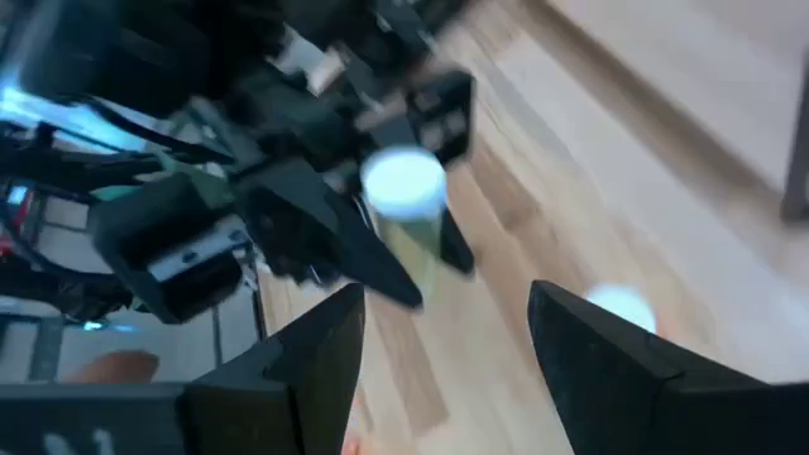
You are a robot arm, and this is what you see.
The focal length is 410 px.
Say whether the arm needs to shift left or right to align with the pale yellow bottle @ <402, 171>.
left

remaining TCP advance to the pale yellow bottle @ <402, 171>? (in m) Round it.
0.04

